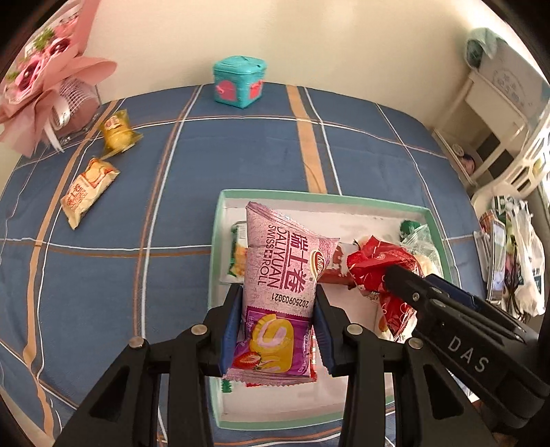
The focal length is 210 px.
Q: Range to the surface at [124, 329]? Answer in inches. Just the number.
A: 6.4
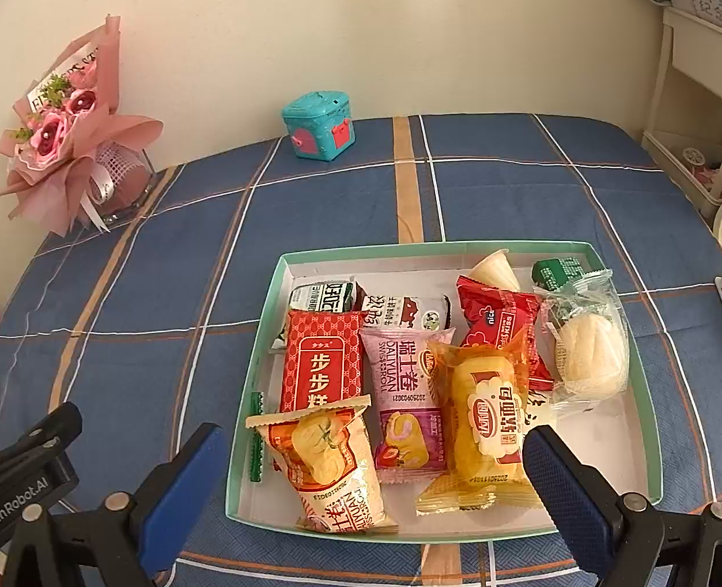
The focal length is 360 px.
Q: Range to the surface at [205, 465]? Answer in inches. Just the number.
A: 3.3
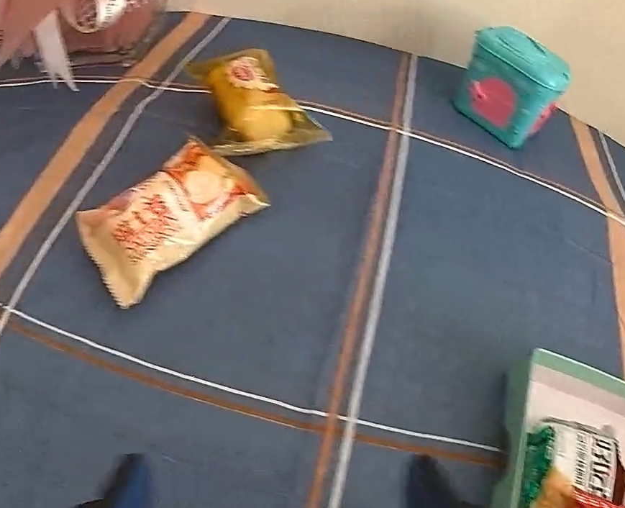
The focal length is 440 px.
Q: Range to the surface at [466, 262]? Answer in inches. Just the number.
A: 10.7
